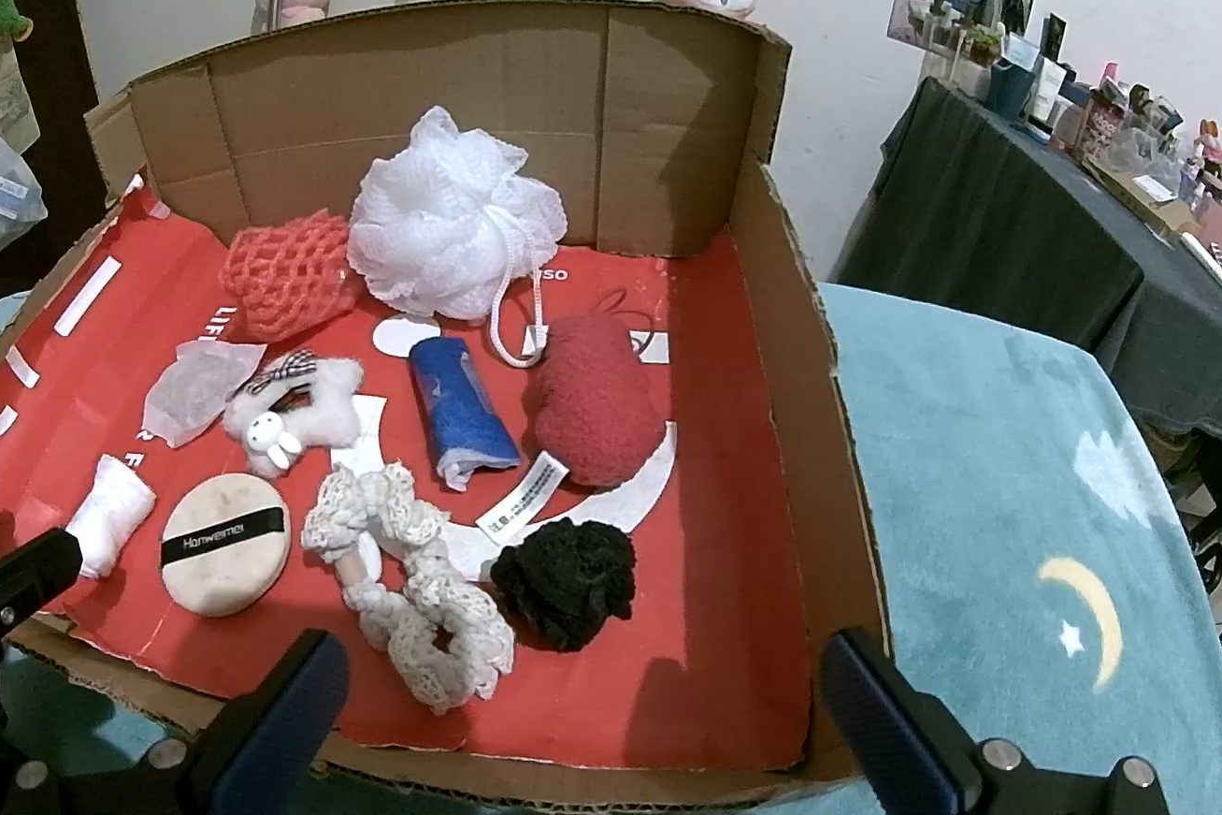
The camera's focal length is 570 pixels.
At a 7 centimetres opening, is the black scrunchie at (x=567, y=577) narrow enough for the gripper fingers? yes
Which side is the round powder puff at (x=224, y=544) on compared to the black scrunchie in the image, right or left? left
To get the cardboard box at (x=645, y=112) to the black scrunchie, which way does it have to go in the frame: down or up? down
